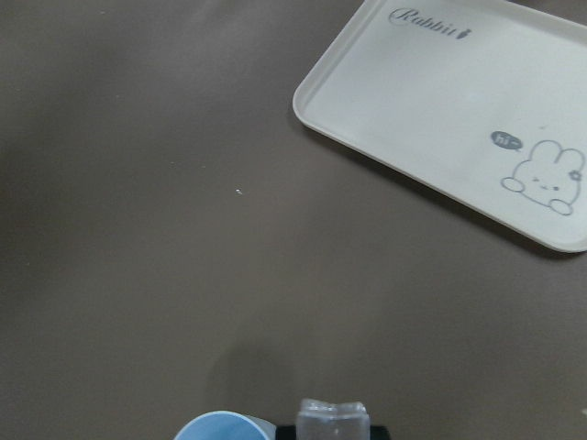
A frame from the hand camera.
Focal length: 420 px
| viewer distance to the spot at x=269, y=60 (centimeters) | 46.9 |
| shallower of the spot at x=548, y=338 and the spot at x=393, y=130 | spot at x=548, y=338 |
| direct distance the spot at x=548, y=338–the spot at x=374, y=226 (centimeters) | 15.5 |
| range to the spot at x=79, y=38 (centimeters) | 54.7 |
